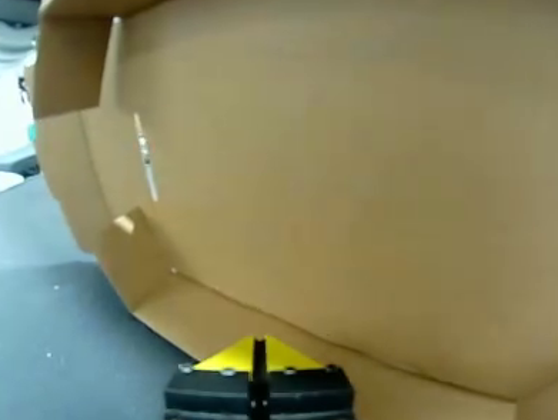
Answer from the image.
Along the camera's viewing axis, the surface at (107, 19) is 9.3 centimetres out.
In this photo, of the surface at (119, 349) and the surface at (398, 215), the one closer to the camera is the surface at (398, 215).
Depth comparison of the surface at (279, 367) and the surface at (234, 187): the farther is the surface at (234, 187).
